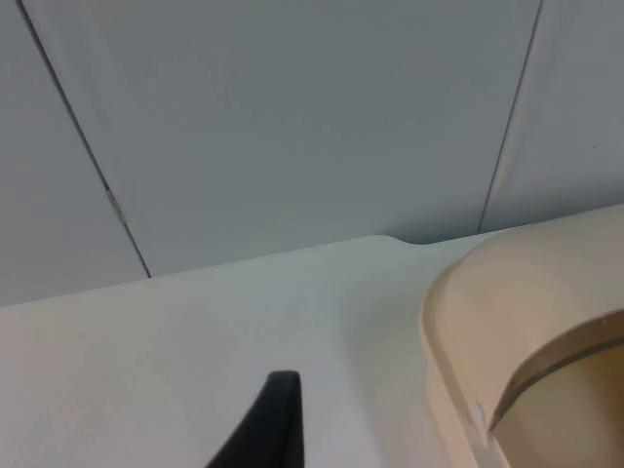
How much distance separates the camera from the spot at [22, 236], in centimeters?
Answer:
The depth is 58.8 cm.
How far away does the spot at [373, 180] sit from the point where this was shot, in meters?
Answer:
Depth: 0.634 m.
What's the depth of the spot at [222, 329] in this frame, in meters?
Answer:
Somewhere near 0.638 m.
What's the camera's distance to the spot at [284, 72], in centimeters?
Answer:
The depth is 50.2 cm.
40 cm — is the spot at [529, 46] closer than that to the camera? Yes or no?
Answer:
no
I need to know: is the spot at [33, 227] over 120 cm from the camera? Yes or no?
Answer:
no
